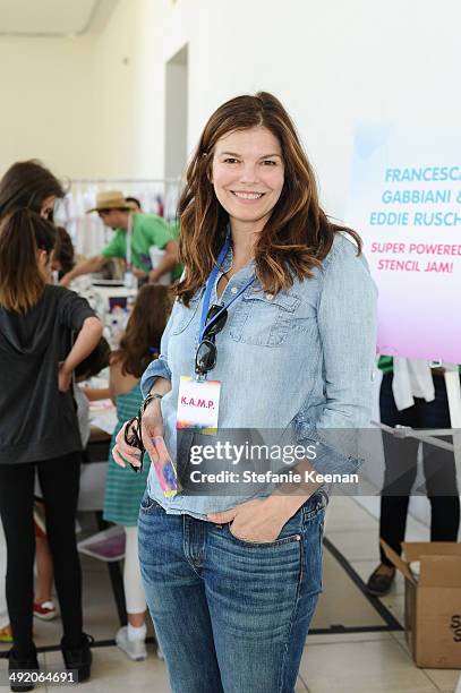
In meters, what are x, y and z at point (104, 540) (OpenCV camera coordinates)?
(-0.52, 0.81, 3.59)

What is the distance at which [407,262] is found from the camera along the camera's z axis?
2461 millimetres

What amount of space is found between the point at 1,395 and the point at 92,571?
1270mm

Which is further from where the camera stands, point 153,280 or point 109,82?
point 109,82

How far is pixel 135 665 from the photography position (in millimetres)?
2695

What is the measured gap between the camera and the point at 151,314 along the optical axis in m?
2.66

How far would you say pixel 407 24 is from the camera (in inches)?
138

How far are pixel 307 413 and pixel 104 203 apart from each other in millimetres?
4377

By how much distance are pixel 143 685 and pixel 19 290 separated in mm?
1227

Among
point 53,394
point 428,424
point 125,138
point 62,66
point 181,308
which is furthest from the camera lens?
point 62,66

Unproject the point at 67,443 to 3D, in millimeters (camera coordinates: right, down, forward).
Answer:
(-461, 274, 2439)

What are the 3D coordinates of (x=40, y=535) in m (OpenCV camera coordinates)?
(-0.68, 0.67, 3.07)

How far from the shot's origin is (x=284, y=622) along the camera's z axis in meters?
1.33

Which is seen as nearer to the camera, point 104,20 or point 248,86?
point 248,86

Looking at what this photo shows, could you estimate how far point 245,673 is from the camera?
134cm

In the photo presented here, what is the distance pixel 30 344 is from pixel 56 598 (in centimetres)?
118

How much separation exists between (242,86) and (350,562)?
3.56 metres

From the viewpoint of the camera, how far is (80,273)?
5488 mm

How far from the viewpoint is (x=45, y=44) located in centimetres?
1341

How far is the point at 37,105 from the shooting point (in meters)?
13.5

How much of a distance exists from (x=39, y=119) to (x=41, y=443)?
12.0 meters

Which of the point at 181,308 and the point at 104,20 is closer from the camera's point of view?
the point at 181,308

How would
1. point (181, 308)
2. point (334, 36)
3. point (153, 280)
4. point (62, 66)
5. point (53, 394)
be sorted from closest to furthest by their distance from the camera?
point (181, 308)
point (53, 394)
point (334, 36)
point (153, 280)
point (62, 66)
